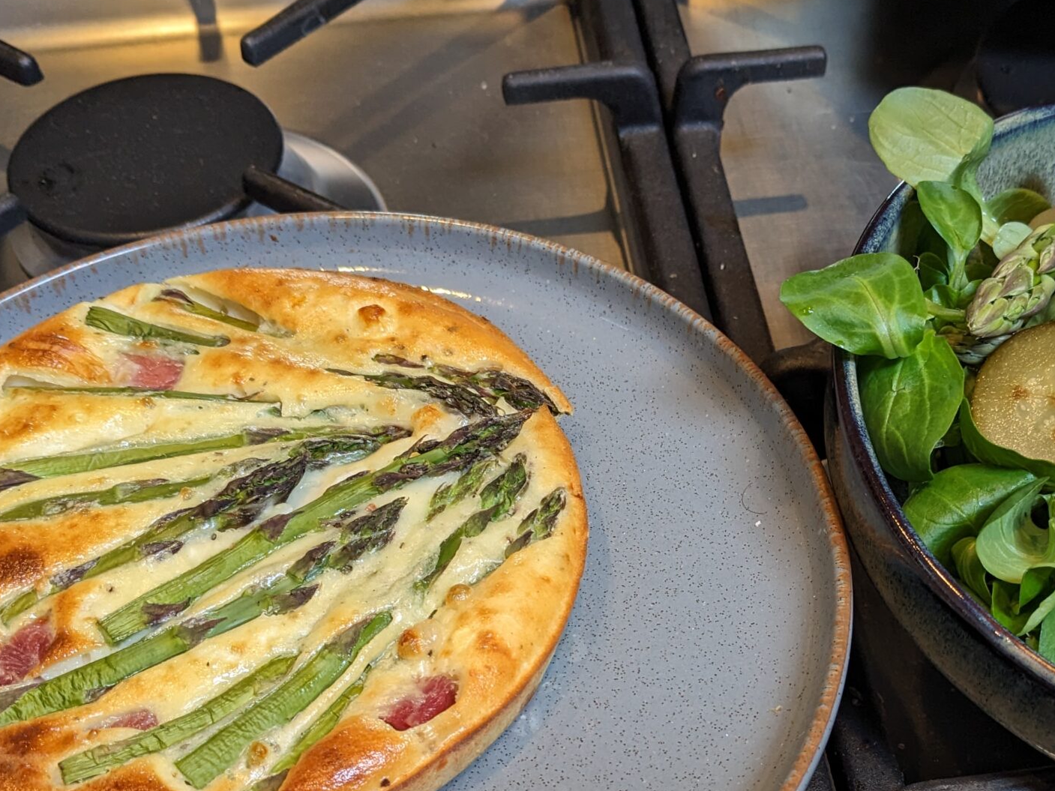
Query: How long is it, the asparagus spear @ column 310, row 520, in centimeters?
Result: 11.3 cm
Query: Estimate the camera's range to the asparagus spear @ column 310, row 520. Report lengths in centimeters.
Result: 40.1 cm
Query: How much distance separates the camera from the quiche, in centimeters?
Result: 38.9 cm
